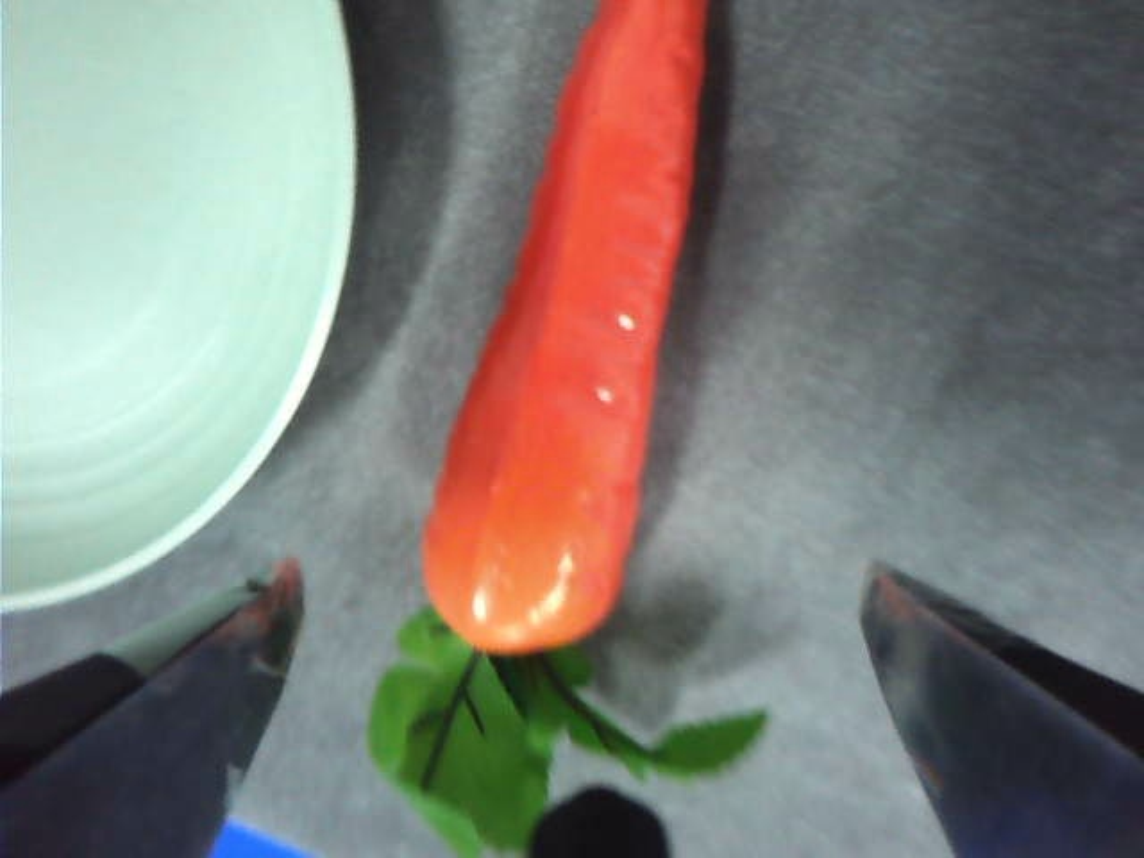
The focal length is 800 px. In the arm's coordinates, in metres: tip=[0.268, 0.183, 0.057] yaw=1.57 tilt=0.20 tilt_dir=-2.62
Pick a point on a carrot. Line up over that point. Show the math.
Carrot: pixel (572, 342)
Spot straight below the gripper: (593, 548)
Error right in the image ≈ -0.005 m
Error up in the image ≈ 0.038 m
Image right, in the arm's axes = (cos(yaw), sin(yaw)) = (cos(1.57), sin(1.57)) = (0.001, 1.000)
Image up, in the arm's axes = (-sin(yaw), cos(yaw)) = (-1.000, 0.001)
Move = error right * image right + error up * image up = -0.005 * (0.001, 1.000) + 0.038 * (-1.000, 0.001) = (-0.038, -0.005) m
New position = tip + move = (0.268, 0.183) + (-0.038, -0.005) = (0.230, 0.178) m
Distance to move = sqrt((-0.038)^2 + (-0.005)^2) = 0.038 m
Lined up already (within 0.02 m)? 0.038 >= 0.02, so no
